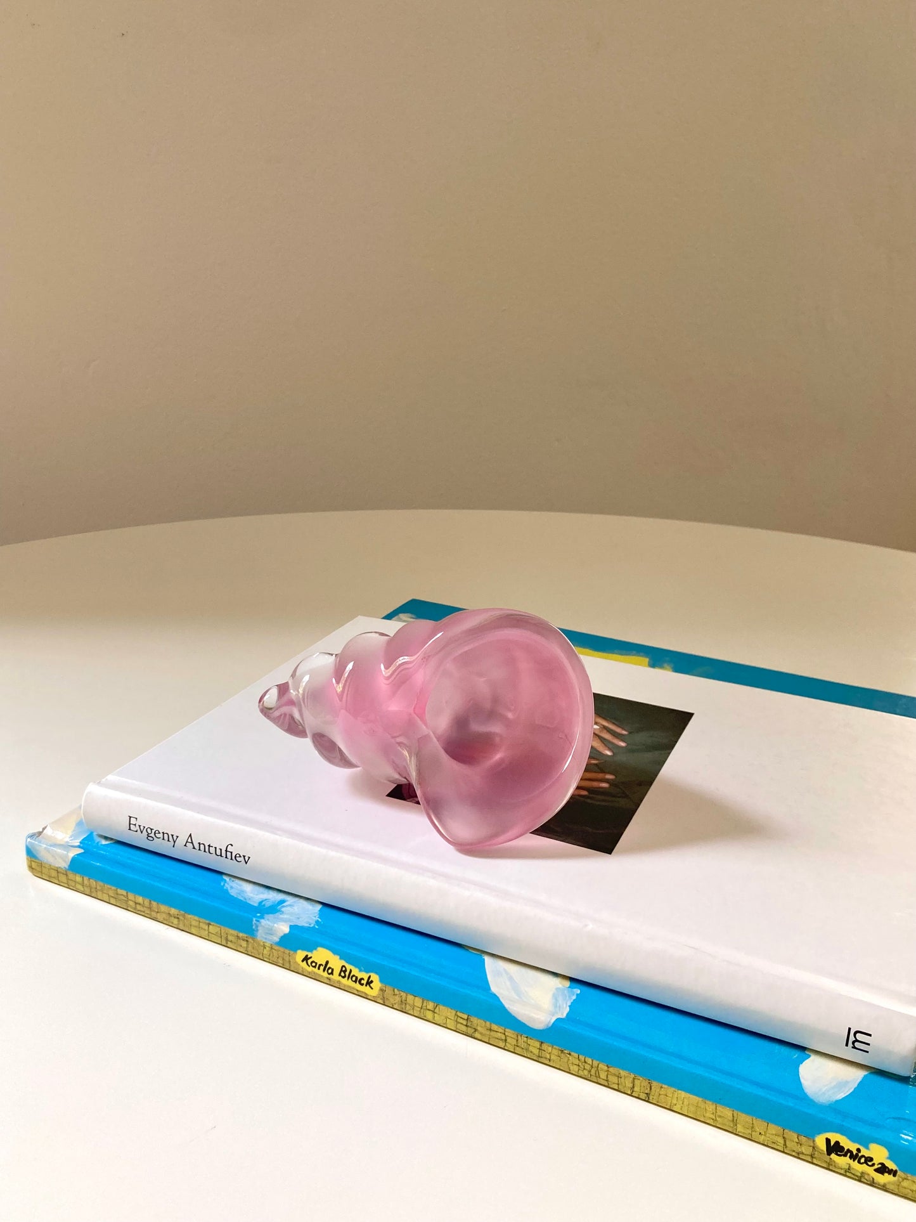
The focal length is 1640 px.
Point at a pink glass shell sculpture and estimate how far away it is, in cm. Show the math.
Position in the image: (453, 718)
Edges: (270, 688), (590, 742)
Span in pixels = sqrt((590 - 270)**2 + (742 - 688)**2) = 325 px
Actual span ~ 10.5 cm
Depth = focal length * actual span / span in pixels = 1640 * 10.5 / 325 = 53.0 cm
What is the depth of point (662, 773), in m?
0.583
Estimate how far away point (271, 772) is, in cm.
58.7
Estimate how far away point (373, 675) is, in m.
0.546
